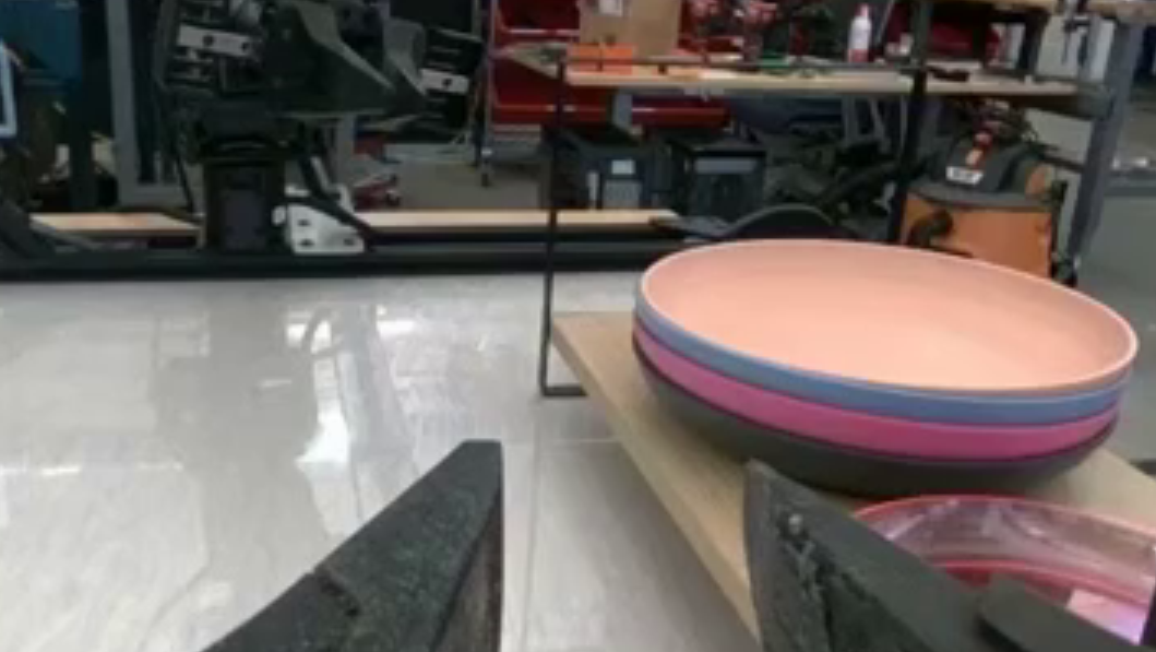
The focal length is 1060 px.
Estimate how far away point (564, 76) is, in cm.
290.8
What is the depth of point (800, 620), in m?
0.09
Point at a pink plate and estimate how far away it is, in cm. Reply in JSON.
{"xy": [905, 319], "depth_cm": 47.4}
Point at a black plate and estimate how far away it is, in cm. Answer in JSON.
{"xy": [846, 470], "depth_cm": 37.0}
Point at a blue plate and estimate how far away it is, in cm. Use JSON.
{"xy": [905, 404], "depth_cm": 35.4}
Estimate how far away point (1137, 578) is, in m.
0.33
